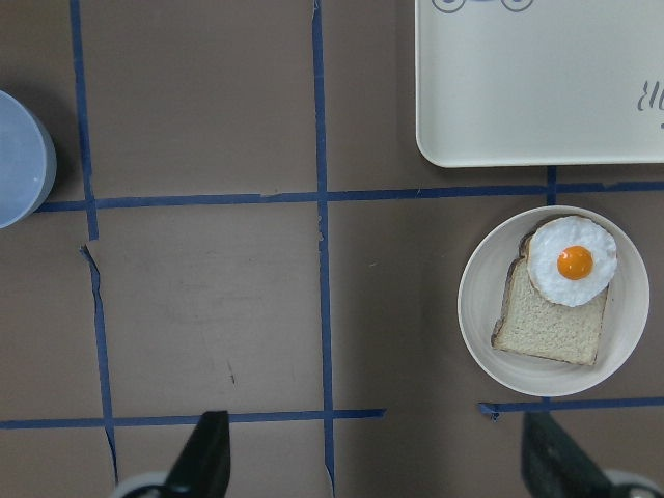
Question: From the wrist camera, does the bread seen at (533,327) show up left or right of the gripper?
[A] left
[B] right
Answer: B

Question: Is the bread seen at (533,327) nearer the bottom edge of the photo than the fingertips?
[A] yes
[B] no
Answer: B

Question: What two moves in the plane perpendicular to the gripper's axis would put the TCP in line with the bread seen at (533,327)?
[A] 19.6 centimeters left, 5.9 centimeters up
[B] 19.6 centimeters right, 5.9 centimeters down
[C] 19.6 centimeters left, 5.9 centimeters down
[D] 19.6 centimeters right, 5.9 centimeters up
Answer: B

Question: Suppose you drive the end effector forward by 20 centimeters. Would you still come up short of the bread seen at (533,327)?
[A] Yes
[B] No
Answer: A

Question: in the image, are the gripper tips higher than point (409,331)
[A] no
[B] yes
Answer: A

